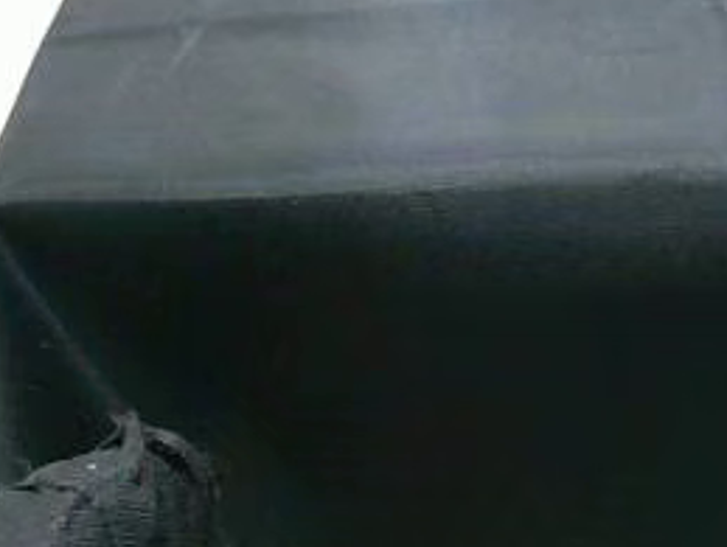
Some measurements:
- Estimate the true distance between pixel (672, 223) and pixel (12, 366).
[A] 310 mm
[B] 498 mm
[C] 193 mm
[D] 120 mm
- D
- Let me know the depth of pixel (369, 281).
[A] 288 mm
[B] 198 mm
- B
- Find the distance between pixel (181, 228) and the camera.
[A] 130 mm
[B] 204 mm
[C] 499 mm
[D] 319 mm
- B
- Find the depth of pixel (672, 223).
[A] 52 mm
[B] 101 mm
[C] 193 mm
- C
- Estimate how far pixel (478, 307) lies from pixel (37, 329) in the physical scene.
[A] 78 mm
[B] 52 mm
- A
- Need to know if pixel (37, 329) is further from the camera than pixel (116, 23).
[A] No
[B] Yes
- A
